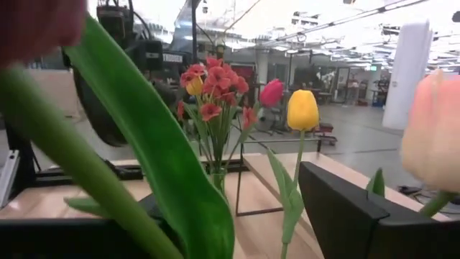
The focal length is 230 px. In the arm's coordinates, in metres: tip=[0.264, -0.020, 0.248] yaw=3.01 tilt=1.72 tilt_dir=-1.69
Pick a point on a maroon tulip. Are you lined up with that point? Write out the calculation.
Maroon tulip: pixel (272, 92)
Where the gripper would land if lowered vertically: below the picture
Offset right in the picture ≈ 0.057 m
Offset up in the picture ≈ 0.296 m
Picture right, in the arm's axes = (cos(yaw), sin(yaw)) = (cos(3.01), sin(3.01)) = (-0.991, 0.131)
Picture up, in the arm's axes = (-sin(yaw), cos(yaw)) = (-0.131, -0.991)
Move = offset right × picture right + offset up × picture up = 0.057 × (-0.991, 0.131) + 0.296 × (-0.131, -0.991) = (-0.095, -0.286) m
New position = tip + move = (0.264, -0.020) + (-0.095, -0.286) = (0.169, -0.306) m
Distance to move = √((-0.095)² + (-0.286)²) = 0.301 m
Lined up (within 0.02 m)? 0.301 ≥ 0.02, so no
